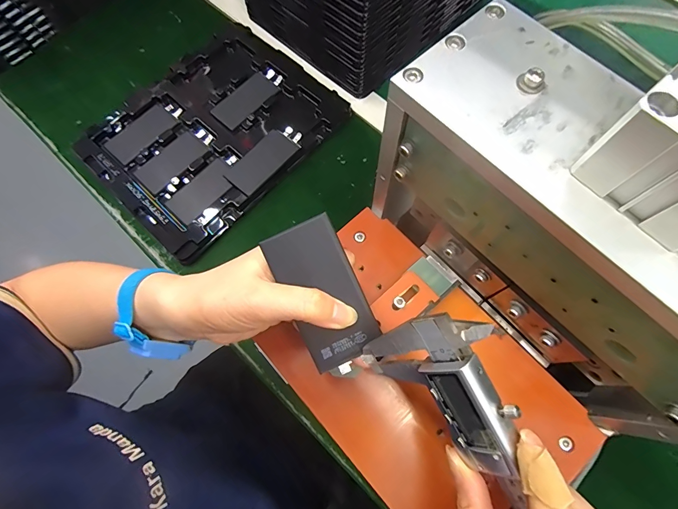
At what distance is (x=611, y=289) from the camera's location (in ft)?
0.532

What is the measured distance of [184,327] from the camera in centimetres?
23.3

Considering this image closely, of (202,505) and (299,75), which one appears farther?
(299,75)

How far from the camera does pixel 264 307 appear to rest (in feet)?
0.658

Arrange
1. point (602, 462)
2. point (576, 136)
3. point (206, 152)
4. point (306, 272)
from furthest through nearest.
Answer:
1. point (206, 152)
2. point (602, 462)
3. point (306, 272)
4. point (576, 136)

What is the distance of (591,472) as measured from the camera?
322mm

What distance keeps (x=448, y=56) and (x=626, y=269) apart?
124 millimetres

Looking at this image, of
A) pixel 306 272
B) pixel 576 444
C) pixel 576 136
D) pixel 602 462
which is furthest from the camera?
pixel 602 462

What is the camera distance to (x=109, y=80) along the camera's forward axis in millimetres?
512

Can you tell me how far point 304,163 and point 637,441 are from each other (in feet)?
1.415

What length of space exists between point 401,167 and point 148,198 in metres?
0.324

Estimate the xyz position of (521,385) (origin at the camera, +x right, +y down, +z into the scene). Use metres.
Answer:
(0.128, 0.092, 0.258)

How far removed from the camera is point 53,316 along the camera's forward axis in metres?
0.307

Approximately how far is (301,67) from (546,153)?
39.1 cm

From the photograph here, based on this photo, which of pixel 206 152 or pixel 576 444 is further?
pixel 206 152

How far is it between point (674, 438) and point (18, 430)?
357 millimetres

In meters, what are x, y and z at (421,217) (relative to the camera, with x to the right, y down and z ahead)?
(0.062, -0.028, 0.277)

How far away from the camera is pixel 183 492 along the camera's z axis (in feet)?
0.727

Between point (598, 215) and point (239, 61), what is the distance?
46.2 centimetres

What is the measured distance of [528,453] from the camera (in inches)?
6.38

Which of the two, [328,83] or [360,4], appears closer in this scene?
[360,4]

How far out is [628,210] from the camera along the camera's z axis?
0.148 m

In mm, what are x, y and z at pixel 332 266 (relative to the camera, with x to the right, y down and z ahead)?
(-4, 7, 219)
